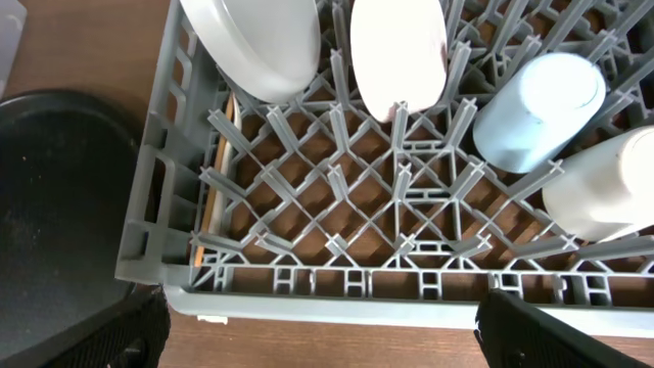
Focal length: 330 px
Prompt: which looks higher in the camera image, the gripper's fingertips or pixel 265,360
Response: The gripper's fingertips

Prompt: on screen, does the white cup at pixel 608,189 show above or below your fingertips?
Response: Above

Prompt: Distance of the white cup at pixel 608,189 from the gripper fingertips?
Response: Roughly 23.2 centimetres

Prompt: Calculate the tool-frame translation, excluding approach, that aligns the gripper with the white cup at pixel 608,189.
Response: Right 19.1 centimetres, down 2.5 centimetres

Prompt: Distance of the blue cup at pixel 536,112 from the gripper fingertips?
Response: Roughly 21.8 centimetres

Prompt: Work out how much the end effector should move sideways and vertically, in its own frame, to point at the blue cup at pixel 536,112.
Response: Right 14.8 centimetres, up 2.0 centimetres

